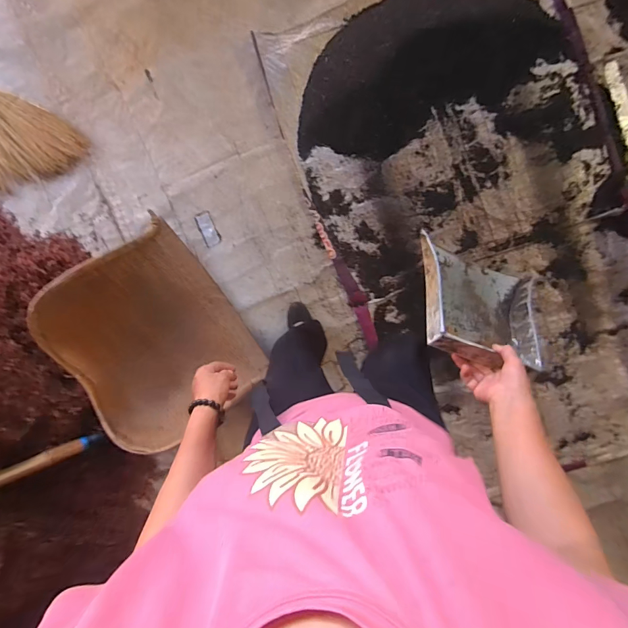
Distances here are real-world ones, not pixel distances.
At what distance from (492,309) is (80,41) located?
1.52 meters

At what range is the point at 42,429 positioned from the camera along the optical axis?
1.16 m

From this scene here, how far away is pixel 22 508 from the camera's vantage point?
1098mm

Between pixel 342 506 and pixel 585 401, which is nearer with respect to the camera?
pixel 342 506

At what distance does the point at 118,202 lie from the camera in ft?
4.22

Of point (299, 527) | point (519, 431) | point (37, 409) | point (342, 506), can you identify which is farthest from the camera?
point (37, 409)

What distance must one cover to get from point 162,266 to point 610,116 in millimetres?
1588

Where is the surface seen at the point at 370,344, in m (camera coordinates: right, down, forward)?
(0.200, 0.109, 1.304)

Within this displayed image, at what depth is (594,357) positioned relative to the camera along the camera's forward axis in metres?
1.28

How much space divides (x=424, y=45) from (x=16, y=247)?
58.90 inches

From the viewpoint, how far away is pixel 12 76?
1.21 metres

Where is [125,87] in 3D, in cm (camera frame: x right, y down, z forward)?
(-64.3, -77.1, 125.3)

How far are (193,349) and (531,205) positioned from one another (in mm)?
1263

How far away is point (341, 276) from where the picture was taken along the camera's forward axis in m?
1.29

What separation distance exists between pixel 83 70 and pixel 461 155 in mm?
1302

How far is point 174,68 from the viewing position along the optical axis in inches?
48.27

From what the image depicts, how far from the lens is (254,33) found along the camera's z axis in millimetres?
1175

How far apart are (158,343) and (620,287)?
1615mm

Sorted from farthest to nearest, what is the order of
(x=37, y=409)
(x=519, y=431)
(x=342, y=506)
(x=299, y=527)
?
(x=37, y=409)
(x=519, y=431)
(x=342, y=506)
(x=299, y=527)

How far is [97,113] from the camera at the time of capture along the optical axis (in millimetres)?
1258

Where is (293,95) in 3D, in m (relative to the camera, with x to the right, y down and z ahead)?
(-0.069, -0.727, 1.220)

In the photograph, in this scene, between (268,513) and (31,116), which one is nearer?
(268,513)

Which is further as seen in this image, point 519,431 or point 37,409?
point 37,409
